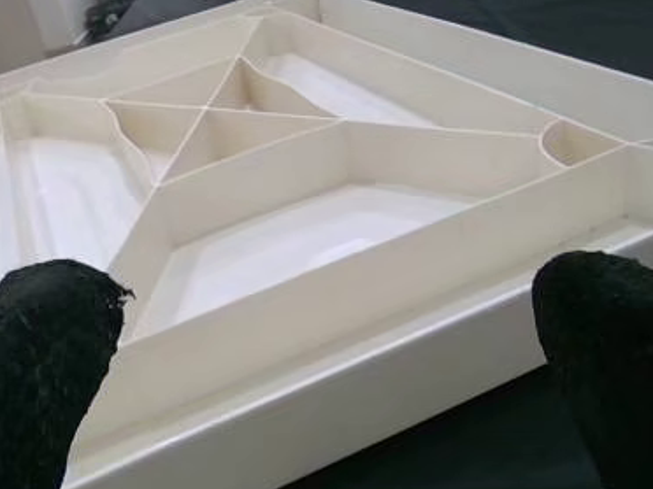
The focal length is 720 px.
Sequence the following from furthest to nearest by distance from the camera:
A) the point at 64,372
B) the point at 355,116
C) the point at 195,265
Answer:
the point at 355,116 > the point at 195,265 > the point at 64,372

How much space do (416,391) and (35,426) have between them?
143 millimetres

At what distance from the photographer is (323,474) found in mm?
209

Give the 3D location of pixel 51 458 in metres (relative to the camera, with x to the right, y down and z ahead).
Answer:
(-0.031, 0.024, 0.079)

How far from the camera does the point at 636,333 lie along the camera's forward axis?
0.080m

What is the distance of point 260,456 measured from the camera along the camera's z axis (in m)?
0.193

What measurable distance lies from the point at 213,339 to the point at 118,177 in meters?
0.175

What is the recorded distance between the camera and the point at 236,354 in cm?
22.7

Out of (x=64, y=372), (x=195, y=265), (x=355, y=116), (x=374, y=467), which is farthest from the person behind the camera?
(x=355, y=116)

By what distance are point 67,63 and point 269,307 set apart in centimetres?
36.4

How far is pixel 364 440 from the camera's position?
0.206 meters

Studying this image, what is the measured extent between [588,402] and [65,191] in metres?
0.323

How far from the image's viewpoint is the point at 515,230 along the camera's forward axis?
25.1cm

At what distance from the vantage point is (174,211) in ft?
1.016

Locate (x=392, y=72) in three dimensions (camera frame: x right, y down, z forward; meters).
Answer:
(0.036, -0.095, 0.400)

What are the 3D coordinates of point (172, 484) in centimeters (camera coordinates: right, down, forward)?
(-4.0, 6.2, 18.6)

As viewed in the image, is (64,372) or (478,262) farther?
(478,262)

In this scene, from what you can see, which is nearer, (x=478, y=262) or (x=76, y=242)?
(x=478, y=262)

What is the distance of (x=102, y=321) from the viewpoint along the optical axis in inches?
3.75

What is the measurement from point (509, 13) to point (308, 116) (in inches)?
12.04

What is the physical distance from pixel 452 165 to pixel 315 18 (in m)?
0.319

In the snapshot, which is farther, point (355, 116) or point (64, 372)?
point (355, 116)

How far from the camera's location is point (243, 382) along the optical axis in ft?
0.754
